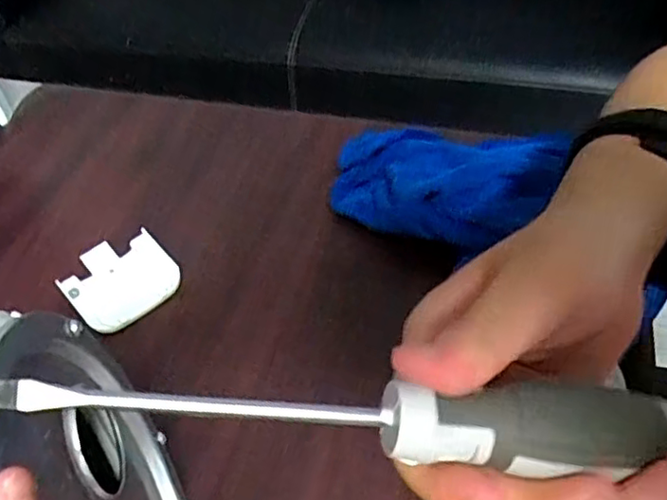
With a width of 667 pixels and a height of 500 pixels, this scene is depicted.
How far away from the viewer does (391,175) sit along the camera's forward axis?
46.7 centimetres

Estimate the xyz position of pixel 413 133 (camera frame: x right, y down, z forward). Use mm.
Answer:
(65, -95, 501)

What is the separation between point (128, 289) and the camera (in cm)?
44.5

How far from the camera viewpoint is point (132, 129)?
2.079 ft

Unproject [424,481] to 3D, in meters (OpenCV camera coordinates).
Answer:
(0.025, 0.064, 0.170)

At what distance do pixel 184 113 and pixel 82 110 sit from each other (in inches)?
3.97

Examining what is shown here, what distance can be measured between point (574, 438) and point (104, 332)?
0.341m

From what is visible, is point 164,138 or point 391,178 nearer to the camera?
point 391,178

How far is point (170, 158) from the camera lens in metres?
0.649

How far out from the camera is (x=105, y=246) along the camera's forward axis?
478mm

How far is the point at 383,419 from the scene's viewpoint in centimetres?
16.8

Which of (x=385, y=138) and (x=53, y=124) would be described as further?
(x=53, y=124)

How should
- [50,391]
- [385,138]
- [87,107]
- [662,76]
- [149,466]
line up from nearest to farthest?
1. [50,391]
2. [149,466]
3. [662,76]
4. [385,138]
5. [87,107]

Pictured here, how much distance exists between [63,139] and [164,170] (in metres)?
0.104

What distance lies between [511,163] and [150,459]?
314 millimetres

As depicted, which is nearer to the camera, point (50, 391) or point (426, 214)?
point (50, 391)

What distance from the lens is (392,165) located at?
47.3cm

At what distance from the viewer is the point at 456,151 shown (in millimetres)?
466

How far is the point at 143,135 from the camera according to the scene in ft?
2.093

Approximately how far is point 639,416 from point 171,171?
56.1 cm

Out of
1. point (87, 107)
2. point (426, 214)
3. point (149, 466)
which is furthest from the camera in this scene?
point (87, 107)

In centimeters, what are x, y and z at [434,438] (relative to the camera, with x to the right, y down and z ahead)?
(2.7, 5.0, 16.2)

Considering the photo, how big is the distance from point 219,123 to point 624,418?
1.723ft
